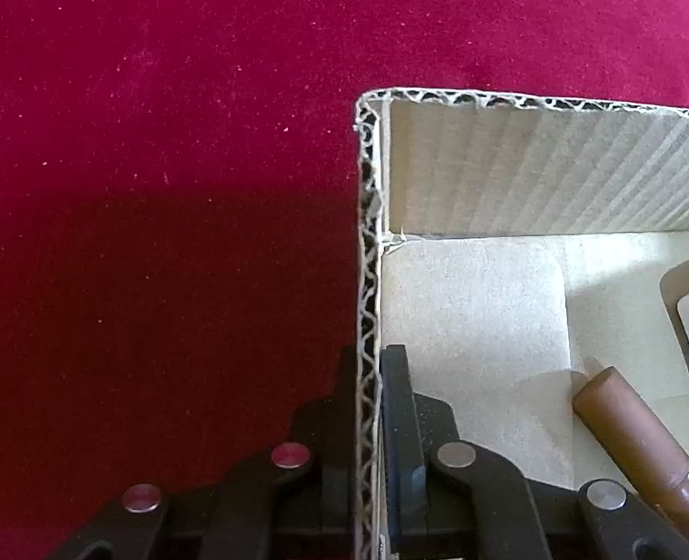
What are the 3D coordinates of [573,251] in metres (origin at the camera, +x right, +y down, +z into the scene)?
(0.070, -0.008, 0.134)

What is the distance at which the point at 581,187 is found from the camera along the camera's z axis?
0.11m

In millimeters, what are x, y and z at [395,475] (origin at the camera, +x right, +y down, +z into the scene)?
(8, 34, 77)

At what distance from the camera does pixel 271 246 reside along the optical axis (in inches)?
5.62

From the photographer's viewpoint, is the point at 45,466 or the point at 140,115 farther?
the point at 140,115

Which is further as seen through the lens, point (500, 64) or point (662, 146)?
point (500, 64)

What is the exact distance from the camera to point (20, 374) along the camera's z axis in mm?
137

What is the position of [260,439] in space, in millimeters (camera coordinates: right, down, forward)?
(-24, 45, 127)

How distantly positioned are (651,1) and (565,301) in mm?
158

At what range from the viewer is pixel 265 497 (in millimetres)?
72

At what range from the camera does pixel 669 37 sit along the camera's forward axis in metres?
0.16

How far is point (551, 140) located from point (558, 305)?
0.06 meters

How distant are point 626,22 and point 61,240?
0.797 feet

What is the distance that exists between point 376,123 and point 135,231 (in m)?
0.10

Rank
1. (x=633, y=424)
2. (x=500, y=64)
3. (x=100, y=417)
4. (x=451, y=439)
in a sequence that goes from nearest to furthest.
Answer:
(x=451, y=439), (x=633, y=424), (x=100, y=417), (x=500, y=64)

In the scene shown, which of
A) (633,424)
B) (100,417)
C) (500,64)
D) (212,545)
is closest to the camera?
(212,545)

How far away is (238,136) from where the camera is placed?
15.5 centimetres

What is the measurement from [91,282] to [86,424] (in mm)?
46

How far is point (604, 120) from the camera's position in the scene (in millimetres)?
81

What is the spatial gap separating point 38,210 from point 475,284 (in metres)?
0.16

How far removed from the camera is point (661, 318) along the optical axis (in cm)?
12.8

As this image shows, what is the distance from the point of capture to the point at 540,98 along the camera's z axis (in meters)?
0.08

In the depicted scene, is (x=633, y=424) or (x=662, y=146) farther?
(x=633, y=424)
